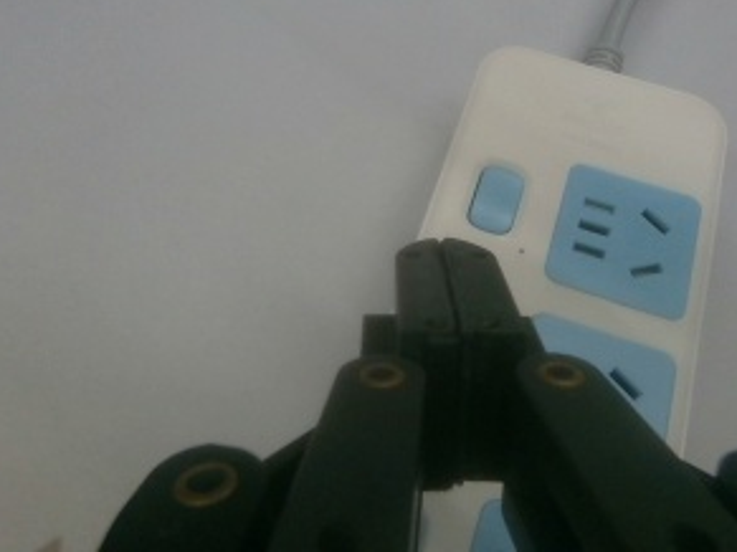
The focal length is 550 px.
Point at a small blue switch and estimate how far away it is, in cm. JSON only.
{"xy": [495, 201], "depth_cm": 14.0}
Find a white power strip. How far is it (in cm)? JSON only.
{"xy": [581, 241], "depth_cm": 13.6}
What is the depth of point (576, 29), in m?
0.198
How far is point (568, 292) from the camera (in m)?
0.131
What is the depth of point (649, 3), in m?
0.203
